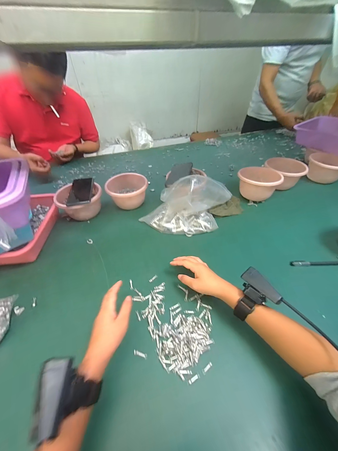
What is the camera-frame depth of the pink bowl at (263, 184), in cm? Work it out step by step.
Edge pixels: (237, 176), (283, 176)
Physical size parallel to the image plane: about 17.5 cm
Size in pixels = 283 - 237 = 46 px
Focal length: about 180 px
Distance = focal length * physical size / size in pixels = 180 * 17.5 / 46 = 68.5 cm
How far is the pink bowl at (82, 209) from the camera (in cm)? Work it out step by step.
Edge pixels: (53, 202), (100, 202)
Physical size parallel to the image plane: about 16.5 cm
Size in pixels = 100 - 53 = 47 px
Distance = focal length * physical size / size in pixels = 180 * 16.5 / 47 = 63.2 cm
